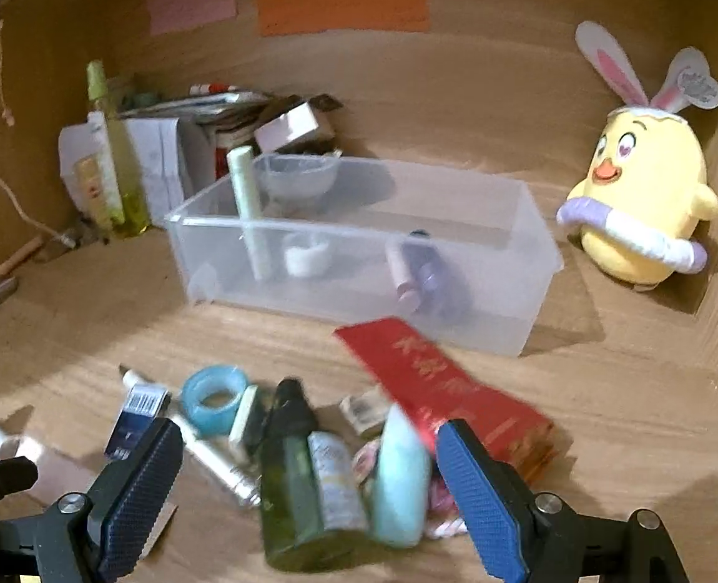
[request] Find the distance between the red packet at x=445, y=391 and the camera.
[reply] 18.9 centimetres
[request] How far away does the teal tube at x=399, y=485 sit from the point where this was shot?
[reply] 14.9 centimetres
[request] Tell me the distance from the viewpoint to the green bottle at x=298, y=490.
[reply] 12.5 centimetres
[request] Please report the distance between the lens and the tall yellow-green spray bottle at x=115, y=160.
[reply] 34.9 centimetres
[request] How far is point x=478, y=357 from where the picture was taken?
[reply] 24.4 centimetres
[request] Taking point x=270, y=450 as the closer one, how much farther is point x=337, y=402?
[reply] 6.7 centimetres
